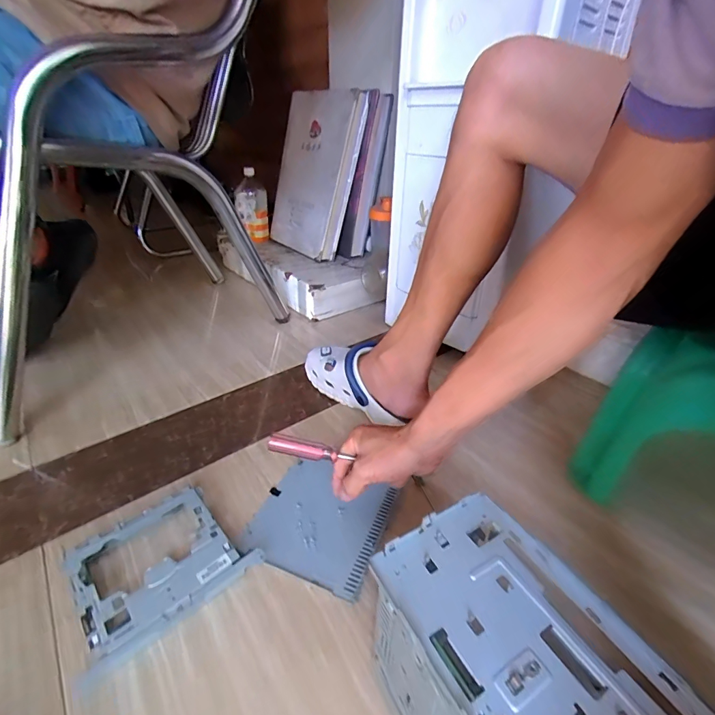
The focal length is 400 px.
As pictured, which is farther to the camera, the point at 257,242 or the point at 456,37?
the point at 257,242

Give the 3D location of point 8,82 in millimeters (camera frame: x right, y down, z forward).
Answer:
(-387, -304, 438)

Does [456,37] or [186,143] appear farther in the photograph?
[186,143]

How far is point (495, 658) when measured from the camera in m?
0.224

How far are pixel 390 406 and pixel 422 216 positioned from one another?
15.09 inches

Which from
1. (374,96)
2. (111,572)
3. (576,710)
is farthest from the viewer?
(374,96)

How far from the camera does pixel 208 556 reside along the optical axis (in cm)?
41.3

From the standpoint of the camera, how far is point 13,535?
0.458m

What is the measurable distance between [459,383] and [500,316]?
7.5cm

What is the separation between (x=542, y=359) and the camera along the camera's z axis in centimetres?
34.7

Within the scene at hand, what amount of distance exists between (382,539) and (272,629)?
5.70 inches

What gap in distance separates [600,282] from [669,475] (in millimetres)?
566

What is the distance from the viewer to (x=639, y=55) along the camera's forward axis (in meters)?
0.221

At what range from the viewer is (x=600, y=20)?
56.8 centimetres

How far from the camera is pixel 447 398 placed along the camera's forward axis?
0.398 m

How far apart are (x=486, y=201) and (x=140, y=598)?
1.833ft

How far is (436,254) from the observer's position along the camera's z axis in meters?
0.514

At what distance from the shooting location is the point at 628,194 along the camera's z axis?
26.5 cm

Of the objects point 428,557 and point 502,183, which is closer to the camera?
point 428,557

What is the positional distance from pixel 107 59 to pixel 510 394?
23.97 inches

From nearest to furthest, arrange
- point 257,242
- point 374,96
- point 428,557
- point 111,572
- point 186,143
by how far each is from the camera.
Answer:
point 428,557 < point 111,572 < point 186,143 < point 374,96 < point 257,242

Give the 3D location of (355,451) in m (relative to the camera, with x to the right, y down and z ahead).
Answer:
(-0.003, 0.111, 0.466)

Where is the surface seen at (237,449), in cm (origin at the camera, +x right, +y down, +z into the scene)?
(-18.0, 13.8, 59.2)
